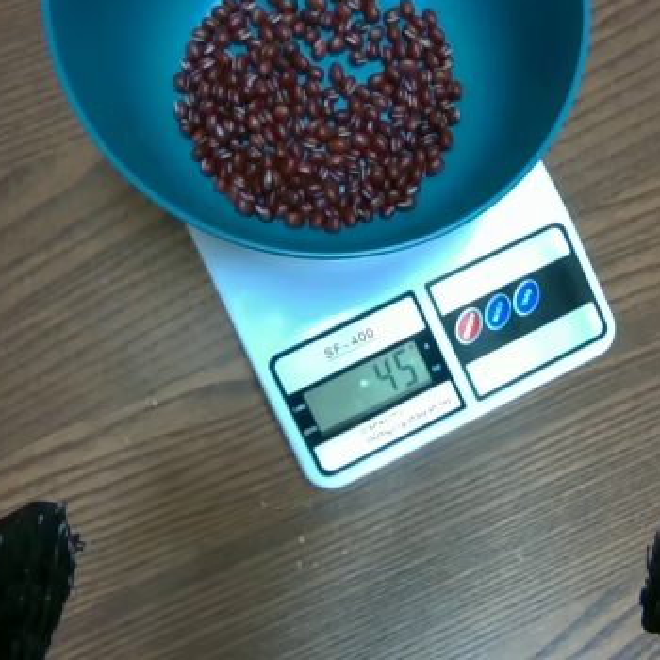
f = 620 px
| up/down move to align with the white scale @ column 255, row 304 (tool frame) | Down: 3.3 cm. |
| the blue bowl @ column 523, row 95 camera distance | 22.3 cm. |
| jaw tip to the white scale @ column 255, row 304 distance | 17.0 cm. |
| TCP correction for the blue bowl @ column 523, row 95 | Right: 5.6 cm, then up: 4.9 cm. |
